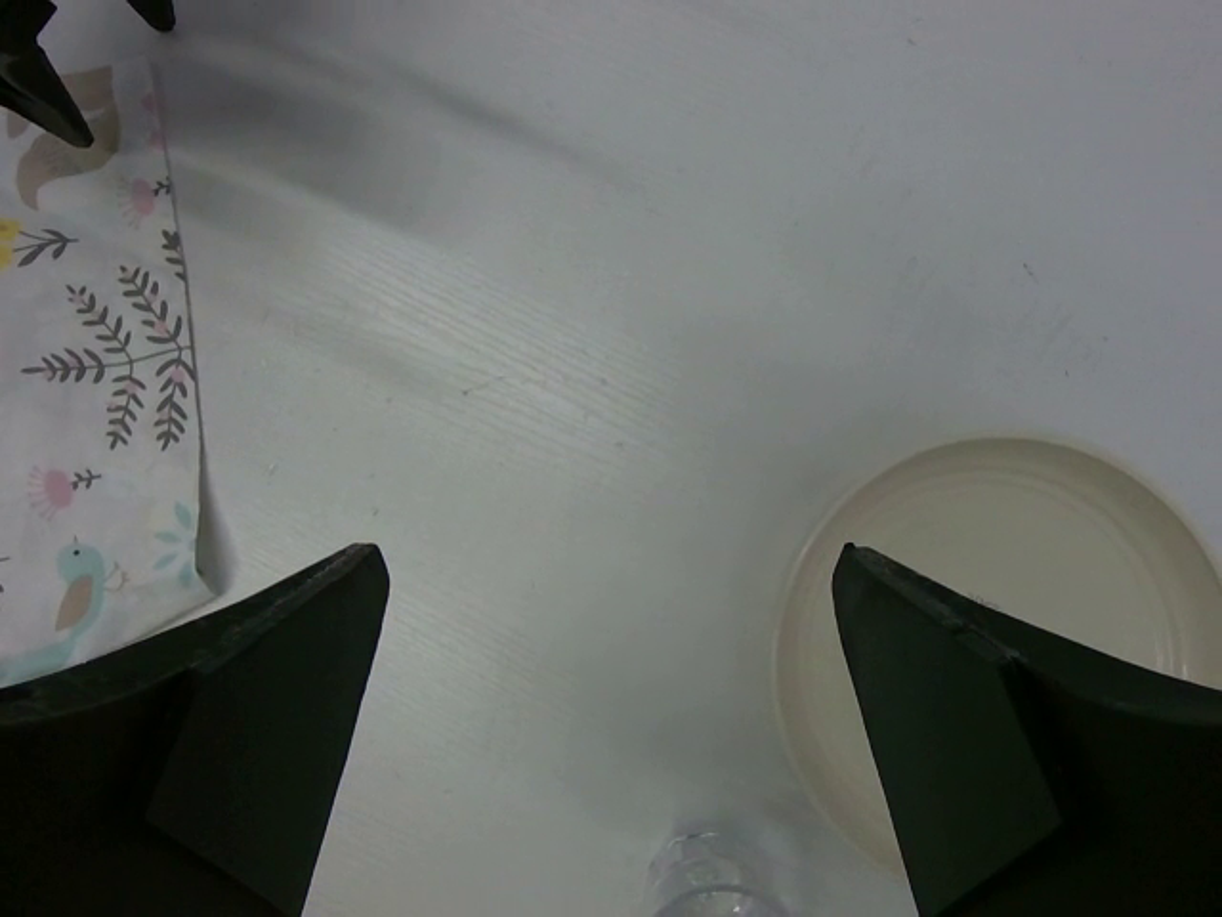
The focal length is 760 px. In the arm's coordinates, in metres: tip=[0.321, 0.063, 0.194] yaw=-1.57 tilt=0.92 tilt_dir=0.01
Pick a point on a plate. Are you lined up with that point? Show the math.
Plate: at (1033, 526)
Spot straight below the gripper: (612, 529)
Gap right in the picture ≈ 0.189 m
Gap up in the picture ≈ 0.001 m
Picture right, in the arm's axes = (cos(yaw), sin(yaw)) = (cos(-1.57), sin(-1.57)) = (0.001, -1.000)
Picture up, in the arm's axes = (-sin(yaw), cos(yaw)) = (1.000, 0.001)
Move = gap right × picture right + gap up × picture up = 0.189 × (0.001, -1.000) + 0.001 × (1.000, 0.001) = (0.001, -0.189) m
Goal = tip + move = (0.321, 0.063) + (0.001, -0.189) = (0.322, -0.126) m
Length of the move = √(0.001² + (-0.189)²) = 0.189 m
Lined up (within 0.02 m)? 0.189 ≥ 0.02, so no
